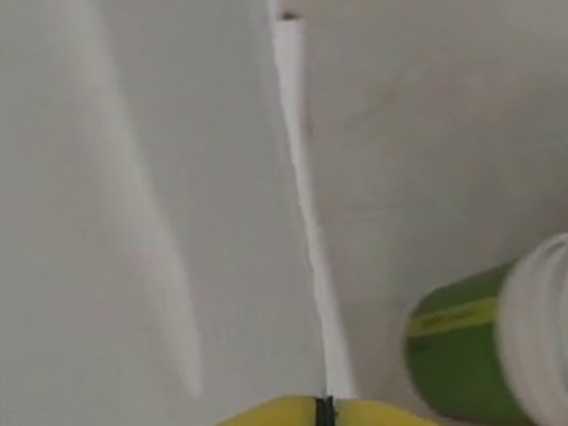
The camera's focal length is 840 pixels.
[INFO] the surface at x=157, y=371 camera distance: 31.7 cm
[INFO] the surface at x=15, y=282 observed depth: 30.8 cm
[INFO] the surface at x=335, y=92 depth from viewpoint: 44.7 cm
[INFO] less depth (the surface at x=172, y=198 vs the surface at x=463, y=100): The surface at x=172, y=198
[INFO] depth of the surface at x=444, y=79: 48.5 cm
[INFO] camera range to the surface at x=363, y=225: 43.7 cm
